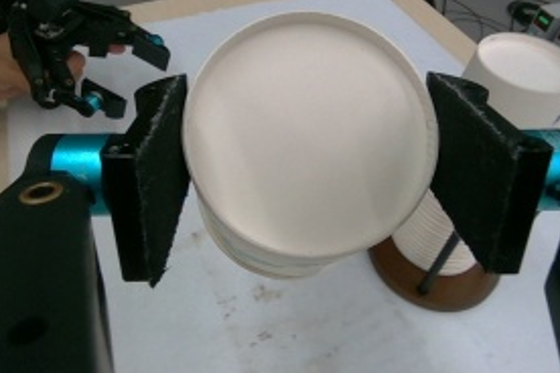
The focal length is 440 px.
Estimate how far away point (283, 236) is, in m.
0.09
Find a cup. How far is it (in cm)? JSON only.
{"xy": [309, 142], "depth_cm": 9.9}
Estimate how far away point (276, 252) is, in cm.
9.2
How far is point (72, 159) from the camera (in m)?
0.08
